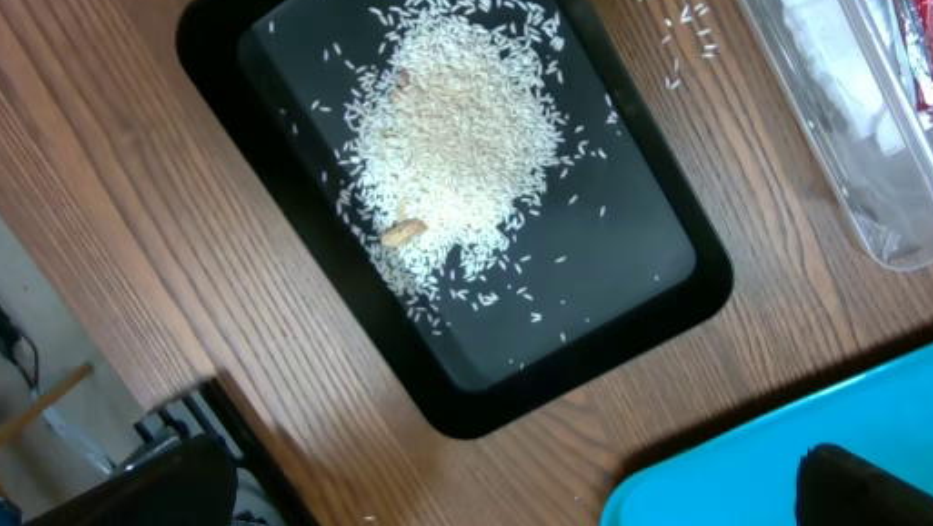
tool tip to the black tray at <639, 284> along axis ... 0.235 m
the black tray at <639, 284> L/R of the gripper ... right
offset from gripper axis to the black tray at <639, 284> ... right 0.070 m, down 0.094 m
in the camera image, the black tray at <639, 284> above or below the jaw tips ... above
